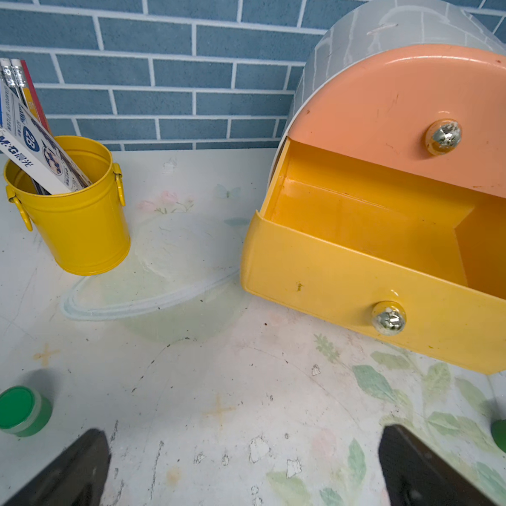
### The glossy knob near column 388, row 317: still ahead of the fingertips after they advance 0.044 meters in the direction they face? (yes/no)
Yes.

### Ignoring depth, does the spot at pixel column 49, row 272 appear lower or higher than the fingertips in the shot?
Higher.

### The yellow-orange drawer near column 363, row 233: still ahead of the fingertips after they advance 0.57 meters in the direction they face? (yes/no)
No.

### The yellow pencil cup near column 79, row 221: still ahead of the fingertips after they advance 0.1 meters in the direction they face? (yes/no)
Yes.

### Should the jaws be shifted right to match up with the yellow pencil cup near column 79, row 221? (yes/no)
No.

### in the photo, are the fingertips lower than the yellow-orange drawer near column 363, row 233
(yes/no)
Yes.

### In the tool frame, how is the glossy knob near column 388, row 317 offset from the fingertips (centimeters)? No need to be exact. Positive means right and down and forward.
(10, 3, 10)

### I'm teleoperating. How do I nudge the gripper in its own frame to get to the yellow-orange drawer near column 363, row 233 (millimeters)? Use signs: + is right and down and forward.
(128, 20, 229)

